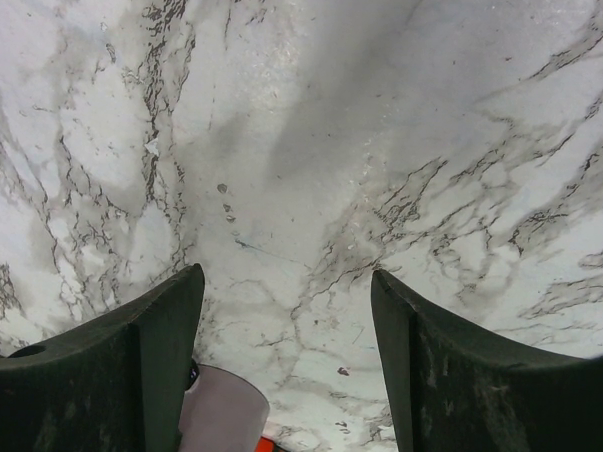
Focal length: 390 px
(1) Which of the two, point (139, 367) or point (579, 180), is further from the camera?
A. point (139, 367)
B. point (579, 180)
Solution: B
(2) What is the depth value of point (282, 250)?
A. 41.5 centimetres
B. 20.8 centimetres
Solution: B
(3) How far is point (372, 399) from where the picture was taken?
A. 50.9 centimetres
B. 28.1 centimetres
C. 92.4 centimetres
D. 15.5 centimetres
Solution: B
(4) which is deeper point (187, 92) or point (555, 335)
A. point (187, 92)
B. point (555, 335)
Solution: B
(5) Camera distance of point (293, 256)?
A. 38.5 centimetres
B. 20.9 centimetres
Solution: B
